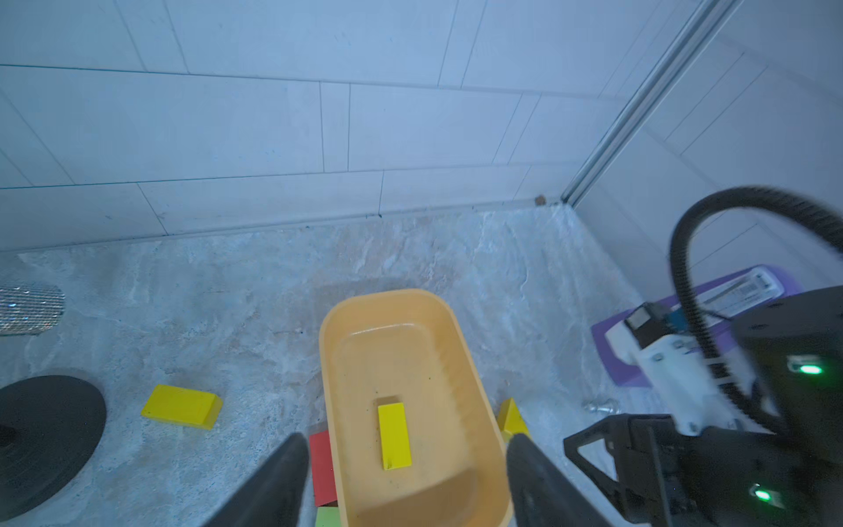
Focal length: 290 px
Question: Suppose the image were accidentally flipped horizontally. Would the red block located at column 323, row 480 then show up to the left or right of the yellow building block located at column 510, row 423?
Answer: right

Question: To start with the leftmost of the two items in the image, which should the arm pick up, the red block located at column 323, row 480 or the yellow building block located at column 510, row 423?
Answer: the red block

